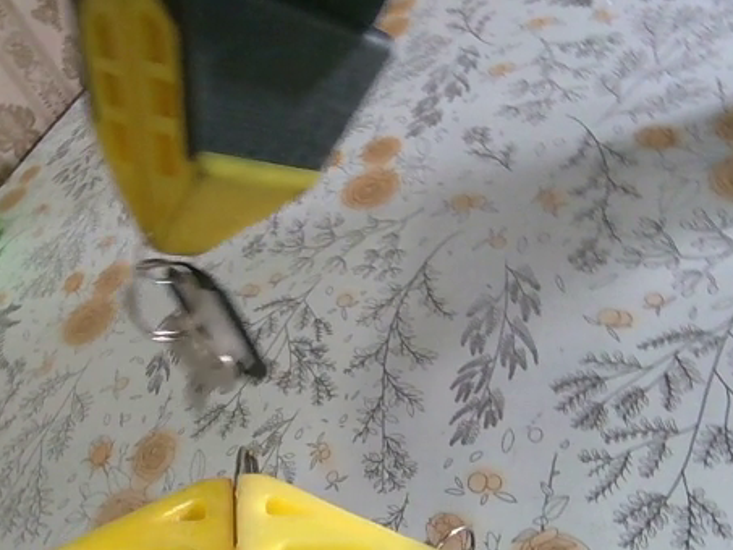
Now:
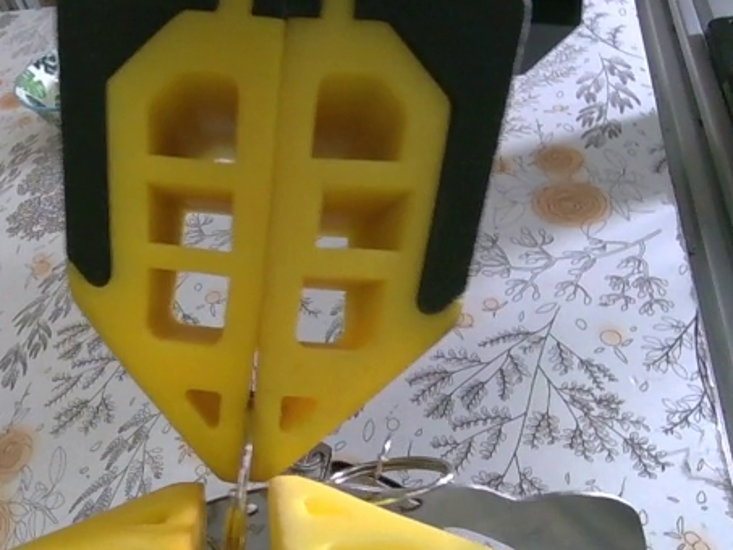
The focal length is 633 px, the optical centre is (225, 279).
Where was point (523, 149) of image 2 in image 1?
[699, 116]
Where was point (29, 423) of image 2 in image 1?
[172, 426]
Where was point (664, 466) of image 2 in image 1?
out of view
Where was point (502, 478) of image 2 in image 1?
[666, 499]
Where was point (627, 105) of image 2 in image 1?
out of view
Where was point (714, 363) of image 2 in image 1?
out of view
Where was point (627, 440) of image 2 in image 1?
out of view
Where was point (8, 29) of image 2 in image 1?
hidden
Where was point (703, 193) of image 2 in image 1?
out of view
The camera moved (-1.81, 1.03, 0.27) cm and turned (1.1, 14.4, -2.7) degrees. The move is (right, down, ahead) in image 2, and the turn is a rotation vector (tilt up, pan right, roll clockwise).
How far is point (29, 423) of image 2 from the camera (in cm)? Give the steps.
Match in image 1: (172, 426)
Lens distortion: small
Corrected for the turn = (172, 426) rotated by (-1.1, -14.4, 2.7) degrees = (-4, 441)
Parallax in x = -4 - 29 = -33 px
Pixels from centre = -4 - 225 = -229 px
Depth = (focal length · move right - pixels from centre · move ahead) / parallax = (633 · (-1.81) - (-229) · 0.27) / (-33) = (-1145.73 - (-61.83)) / (-33) = -1083.9 / (-33) = 32.8 cm
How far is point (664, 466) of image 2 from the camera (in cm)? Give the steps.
Match in image 1: out of view, so can't triangulate
Depth ≈ 24.7 cm
